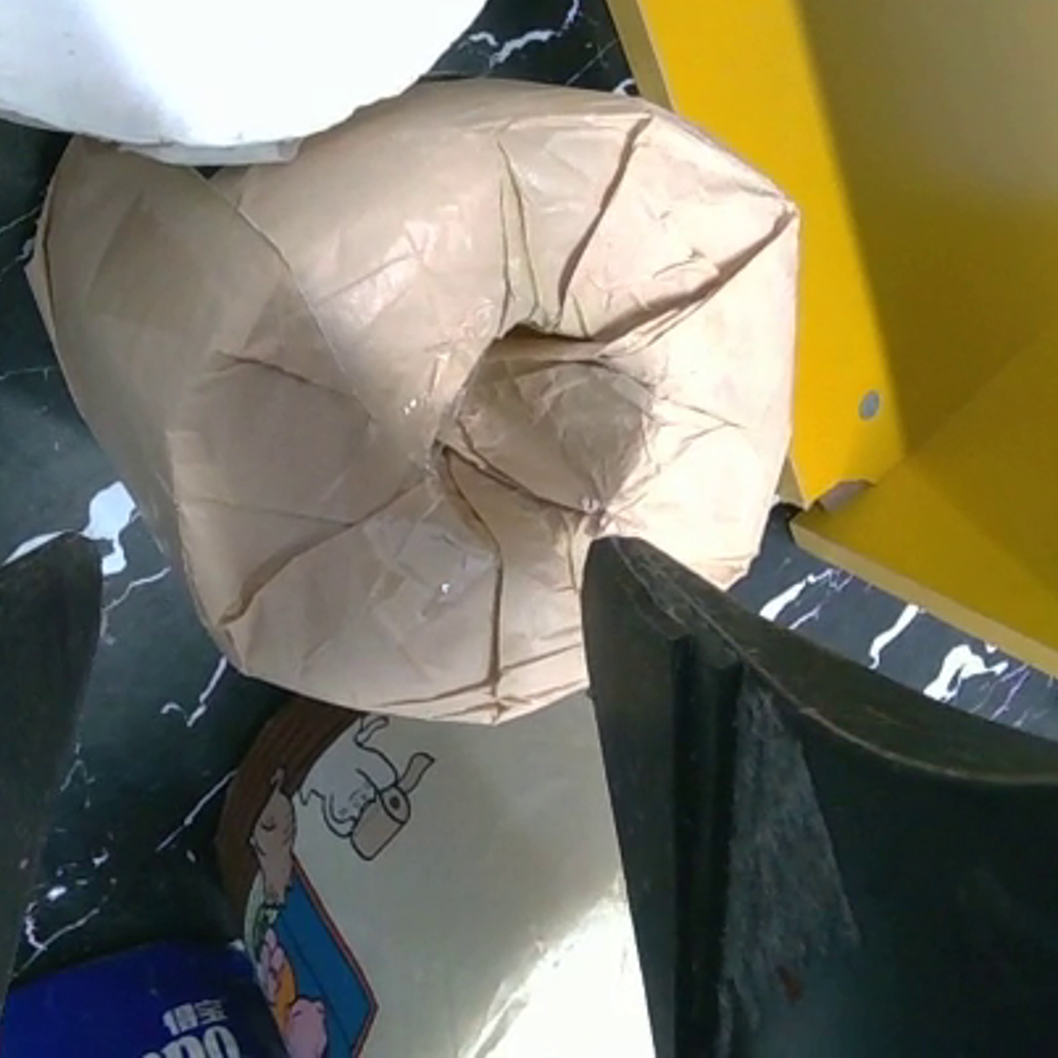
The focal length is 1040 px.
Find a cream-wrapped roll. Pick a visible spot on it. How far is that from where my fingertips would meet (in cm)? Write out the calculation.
Where the fingertips would meet: pixel (340, 553), depth ≈ 14.9 cm
Cream-wrapped roll: pixel (443, 348), depth ≈ 12.4 cm
Ahead = object depth − fingertip depth = 12.4 − 14.9 = -2.5 cm
Right of the fingertips ≈ 1.4 cm
Down from the fingertips ≈ -2.7 cm
Distance = √(ahead² + right² + down²) = √((-2.5)² + 1.4² + (-2.7)²) = 3.9 cm
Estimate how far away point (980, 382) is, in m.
0.364
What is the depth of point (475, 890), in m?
0.201
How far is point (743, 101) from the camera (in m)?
0.278
